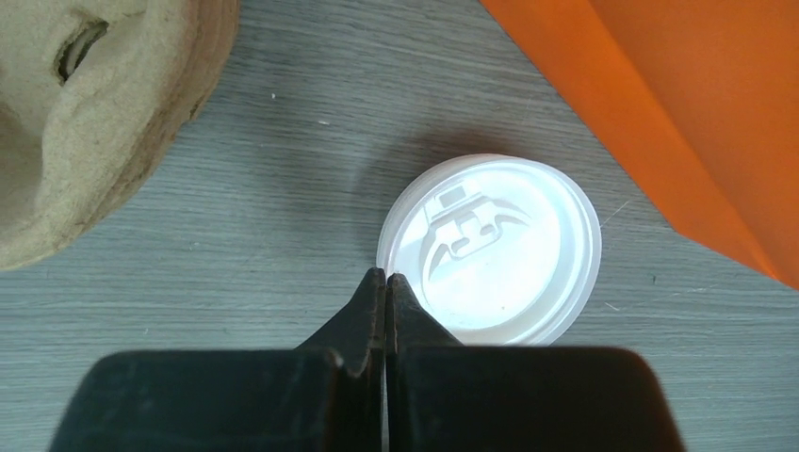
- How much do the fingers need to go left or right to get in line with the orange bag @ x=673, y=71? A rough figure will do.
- right: 8 centimetres
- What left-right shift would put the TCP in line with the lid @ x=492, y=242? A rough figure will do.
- right: 4 centimetres
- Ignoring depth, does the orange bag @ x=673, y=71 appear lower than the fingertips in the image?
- no
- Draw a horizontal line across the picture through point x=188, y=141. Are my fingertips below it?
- yes
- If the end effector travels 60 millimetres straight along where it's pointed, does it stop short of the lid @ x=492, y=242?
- no
